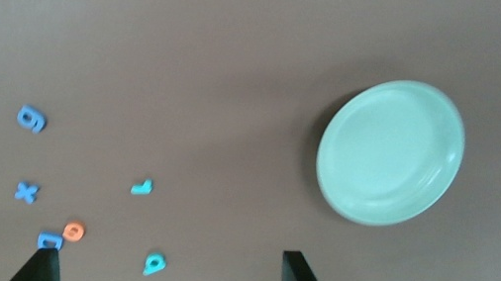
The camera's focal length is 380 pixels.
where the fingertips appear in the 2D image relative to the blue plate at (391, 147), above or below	Below.
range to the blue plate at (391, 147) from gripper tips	45cm.
